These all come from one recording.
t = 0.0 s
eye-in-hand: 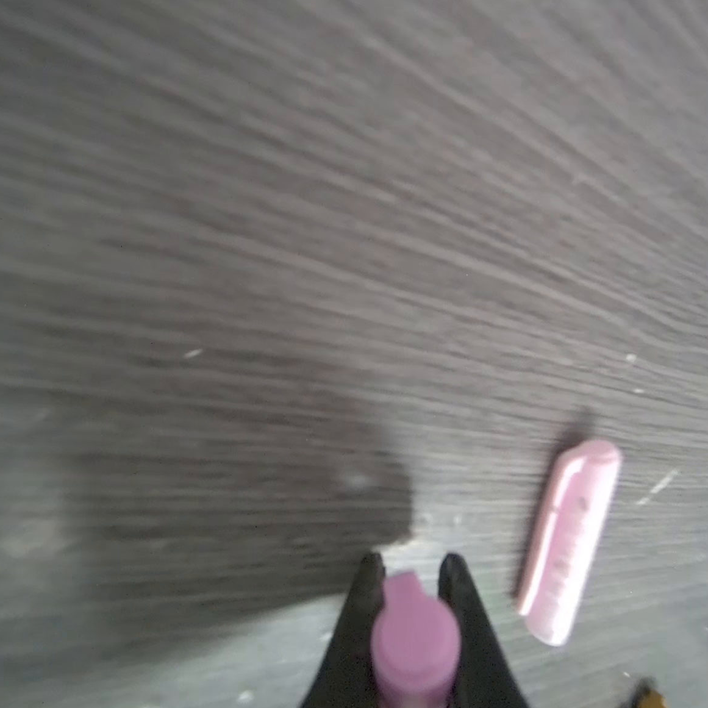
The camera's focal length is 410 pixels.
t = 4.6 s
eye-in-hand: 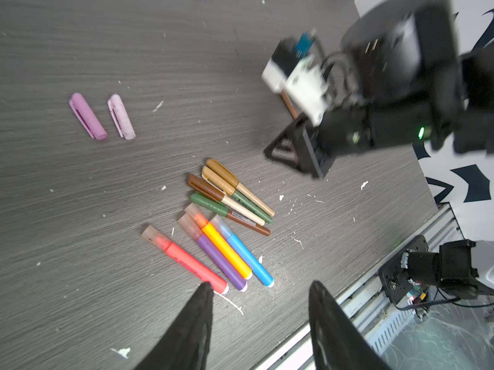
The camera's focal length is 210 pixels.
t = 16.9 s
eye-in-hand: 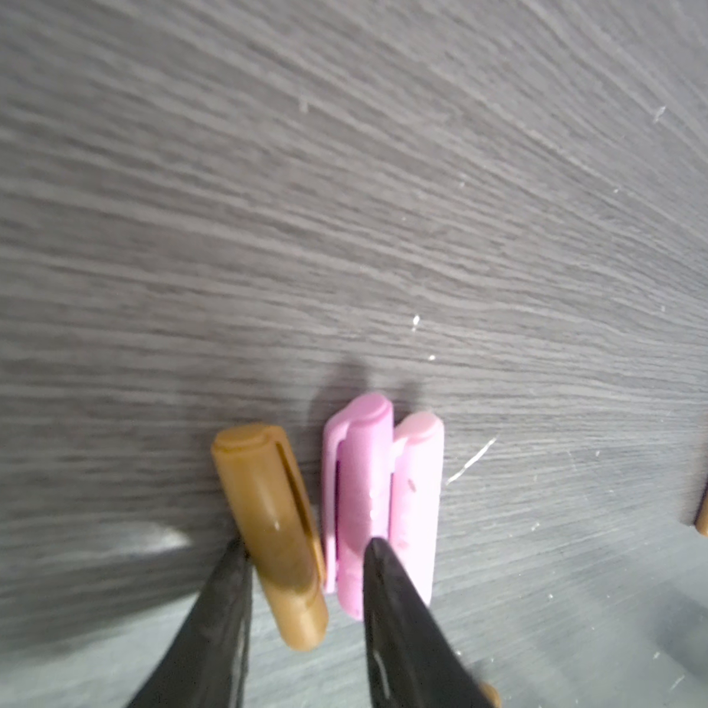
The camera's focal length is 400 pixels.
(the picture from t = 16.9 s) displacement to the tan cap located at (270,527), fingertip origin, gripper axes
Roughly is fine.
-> Left by 6 mm / up by 18 mm / back by 4 mm
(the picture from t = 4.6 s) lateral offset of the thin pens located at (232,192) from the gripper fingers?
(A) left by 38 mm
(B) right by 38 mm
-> (A) left by 38 mm
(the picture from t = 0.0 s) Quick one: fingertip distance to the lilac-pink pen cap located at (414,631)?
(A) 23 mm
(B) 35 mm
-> (B) 35 mm
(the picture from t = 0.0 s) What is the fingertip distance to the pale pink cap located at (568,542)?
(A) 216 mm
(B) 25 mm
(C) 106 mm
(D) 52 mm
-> (D) 52 mm
